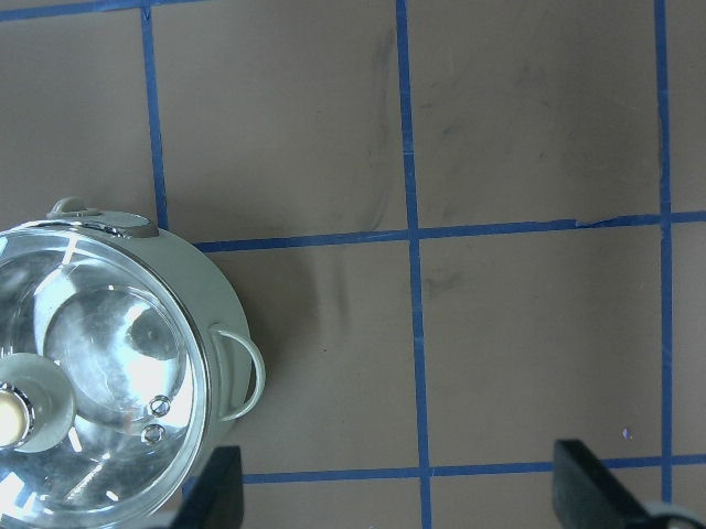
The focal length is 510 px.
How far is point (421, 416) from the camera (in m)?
0.499
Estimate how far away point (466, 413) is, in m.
0.497
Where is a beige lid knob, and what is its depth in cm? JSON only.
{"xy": [13, 408], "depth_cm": 31.4}
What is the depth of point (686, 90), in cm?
46.2
